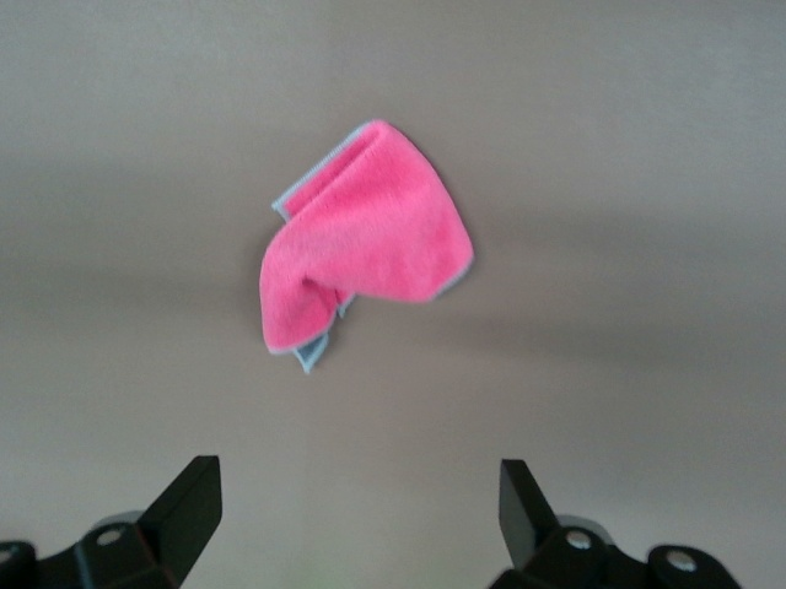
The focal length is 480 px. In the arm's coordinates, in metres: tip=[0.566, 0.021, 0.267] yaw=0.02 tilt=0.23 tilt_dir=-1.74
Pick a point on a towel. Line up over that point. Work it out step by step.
Towel: at (375, 227)
Where the gripper would land: (391, 275)
Error right in the picture ≈ -0.012 m
Error up in the picture ≈ 0.038 m
Picture right, in the arm's axes = (cos(yaw), sin(yaw)) = (cos(0.02), sin(0.02)) = (1.000, 0.020)
Picture up, in the arm's axes = (-sin(yaw), cos(yaw)) = (-0.020, 1.000)
Move = error right · picture right + error up · picture up = -0.012 · (1.000, 0.020) + 0.038 · (-0.020, 1.000) = (-0.013, 0.038) m
Goal = tip + move = (0.566, 0.021) + (-0.013, 0.038) = (0.553, 0.059) m
Length of the move = √((-0.013)² + 0.038²) = 0.040 m
Lined up before the move (within 0.02 m)? 0.040 ≥ 0.02, so no
